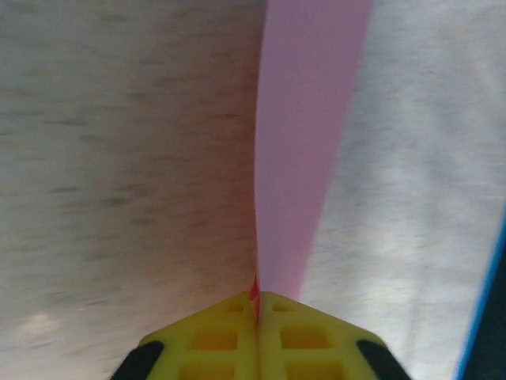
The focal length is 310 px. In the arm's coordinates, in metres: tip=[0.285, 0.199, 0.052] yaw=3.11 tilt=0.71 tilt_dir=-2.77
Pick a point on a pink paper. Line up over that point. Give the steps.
Pink paper: at (313, 37)
Spot straight below the gripper: (196, 264)
Error right in the image: about 0.066 m
Error up in the image: about 0.094 m
Image right, in the arm's axes = (cos(yaw), sin(yaw)) = (cos(3.11), sin(3.11)) = (-1.000, 0.032)
Image up, in the arm's axes = (-sin(yaw), cos(yaw)) = (-0.032, -1.000)
Move = error right * image right + error up * image up = 0.066 * (-1.000, 0.032) + 0.094 * (-0.032, -1.000) = (-0.069, -0.092) m
New position = tip + move = (0.285, 0.199) + (-0.069, -0.092) = (0.216, 0.107) m
Distance to move = sqrt((-0.069)^2 + (-0.092)^2) = 0.115 m
Lined up before moving (within 0.02 m)? 0.115 >= 0.02, so no
